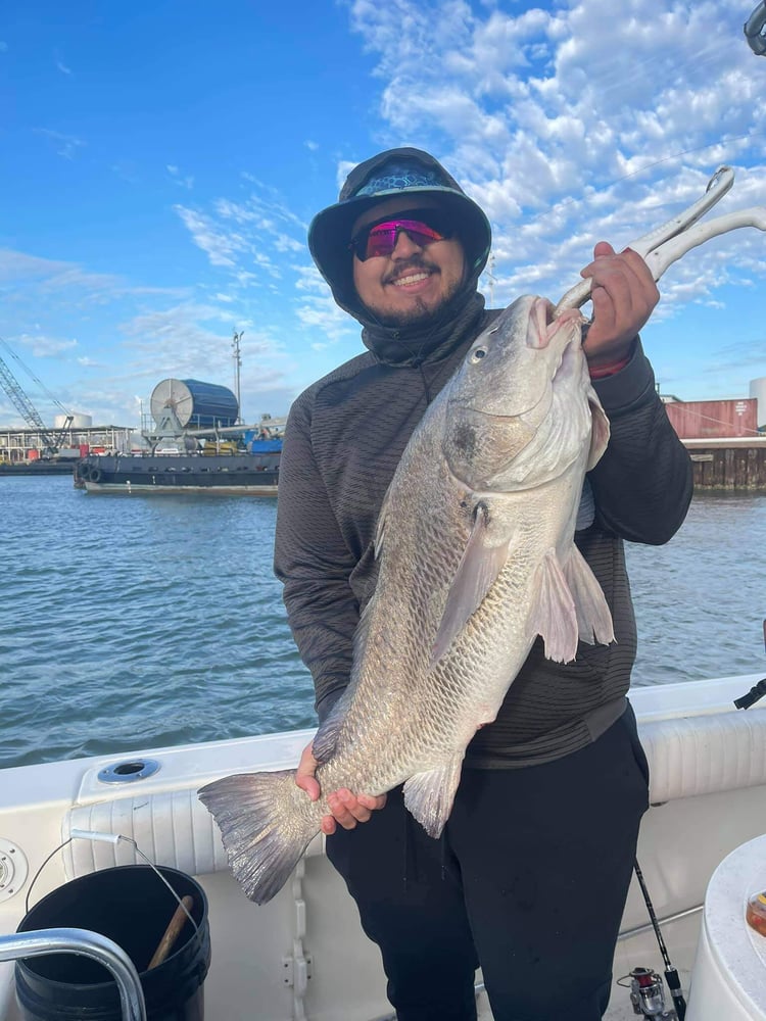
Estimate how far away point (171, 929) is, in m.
2.193
